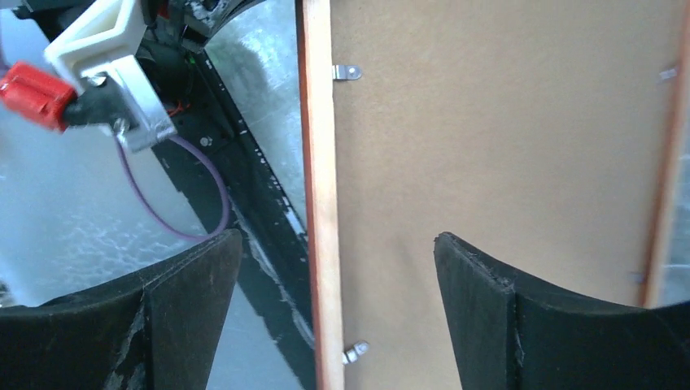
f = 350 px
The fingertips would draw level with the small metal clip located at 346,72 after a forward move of 102 millimetres.
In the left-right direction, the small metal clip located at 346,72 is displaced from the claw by 2 millimetres right.
